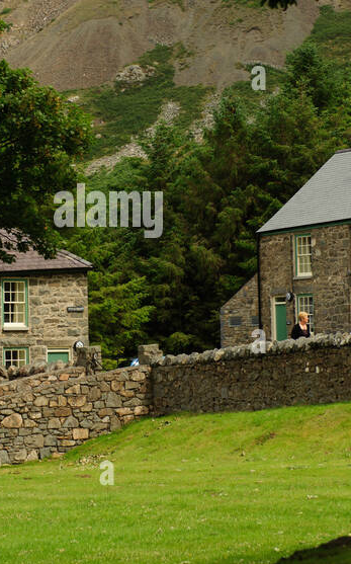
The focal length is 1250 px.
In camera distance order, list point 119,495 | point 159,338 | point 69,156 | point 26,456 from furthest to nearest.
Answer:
point 159,338
point 69,156
point 26,456
point 119,495

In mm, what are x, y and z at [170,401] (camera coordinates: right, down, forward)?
(-153, 3453, 36366)

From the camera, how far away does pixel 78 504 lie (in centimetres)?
2167

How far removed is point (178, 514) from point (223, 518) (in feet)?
3.73

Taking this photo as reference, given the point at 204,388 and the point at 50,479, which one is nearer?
the point at 50,479

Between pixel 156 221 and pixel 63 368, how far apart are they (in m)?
37.9

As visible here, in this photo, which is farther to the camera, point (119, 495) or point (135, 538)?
point (119, 495)

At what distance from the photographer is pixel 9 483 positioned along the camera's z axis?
2690 cm

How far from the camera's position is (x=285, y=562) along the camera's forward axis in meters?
7.41

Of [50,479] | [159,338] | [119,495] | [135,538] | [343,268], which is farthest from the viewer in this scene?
[159,338]

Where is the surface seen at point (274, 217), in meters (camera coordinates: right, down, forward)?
(4.63, -3.04, 58.97)

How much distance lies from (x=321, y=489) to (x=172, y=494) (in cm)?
274

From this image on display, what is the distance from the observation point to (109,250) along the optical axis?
6895 cm

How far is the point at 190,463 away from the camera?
94.0ft

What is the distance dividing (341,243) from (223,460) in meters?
27.4

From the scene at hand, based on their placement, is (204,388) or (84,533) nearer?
(84,533)

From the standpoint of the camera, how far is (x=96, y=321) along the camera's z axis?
65361 millimetres

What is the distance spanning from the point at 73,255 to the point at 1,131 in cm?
1460

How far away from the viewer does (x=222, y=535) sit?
17.2m

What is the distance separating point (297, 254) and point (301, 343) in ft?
79.9

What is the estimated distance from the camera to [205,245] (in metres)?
71.7

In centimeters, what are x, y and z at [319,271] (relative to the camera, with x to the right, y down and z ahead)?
(635, -45, 5598)

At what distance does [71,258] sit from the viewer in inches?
2031
